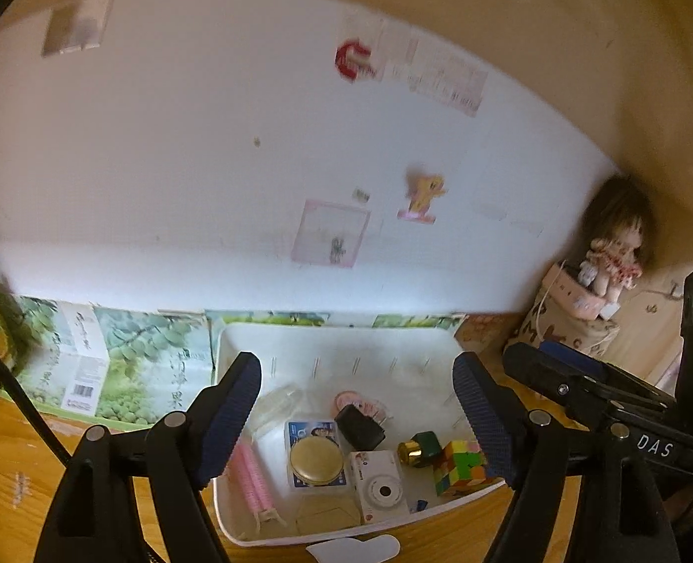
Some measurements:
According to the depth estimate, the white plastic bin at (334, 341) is 38.6 cm from the camera.
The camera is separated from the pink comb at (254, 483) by 24.2 cm.
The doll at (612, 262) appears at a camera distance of 37.3 cm.
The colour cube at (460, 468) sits 27.0 cm from the camera.
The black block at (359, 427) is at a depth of 31.9 cm.
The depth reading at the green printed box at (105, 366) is 30.8 cm.
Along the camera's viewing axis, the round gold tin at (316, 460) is 26.3 cm out.
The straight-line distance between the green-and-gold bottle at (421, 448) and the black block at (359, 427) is 7.7 cm.
